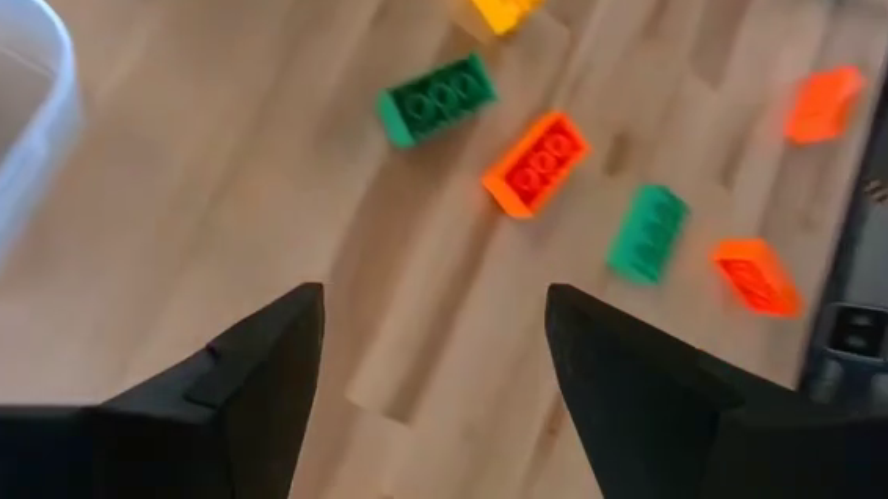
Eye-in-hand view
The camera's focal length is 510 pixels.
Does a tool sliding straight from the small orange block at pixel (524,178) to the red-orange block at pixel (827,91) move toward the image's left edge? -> no
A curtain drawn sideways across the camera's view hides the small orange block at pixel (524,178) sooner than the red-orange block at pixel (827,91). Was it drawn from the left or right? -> left
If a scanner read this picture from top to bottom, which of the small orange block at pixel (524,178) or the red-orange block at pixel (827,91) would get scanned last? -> the small orange block
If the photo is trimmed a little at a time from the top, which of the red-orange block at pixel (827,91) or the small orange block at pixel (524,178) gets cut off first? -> the red-orange block
